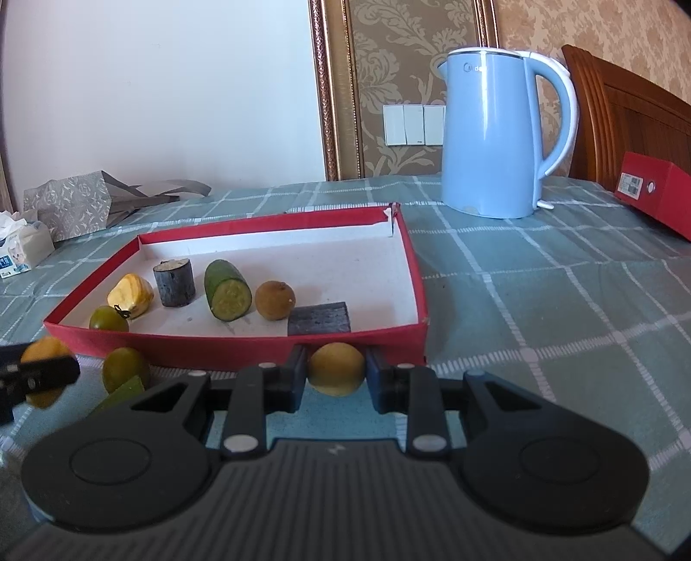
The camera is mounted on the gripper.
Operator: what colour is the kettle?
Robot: the kettle is light blue.
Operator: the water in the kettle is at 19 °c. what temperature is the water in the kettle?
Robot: the water is at 19 °c.
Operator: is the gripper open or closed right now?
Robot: it's closed around a round yellow-brown object.
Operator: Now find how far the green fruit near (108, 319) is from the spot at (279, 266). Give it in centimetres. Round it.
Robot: 17
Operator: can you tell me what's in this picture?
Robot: a black gripper holds a round yellow-brown object in front of a shallow red and white box with fruit and vegetable-like pieces in it, on a table with a checked cloth and a kettle behind.
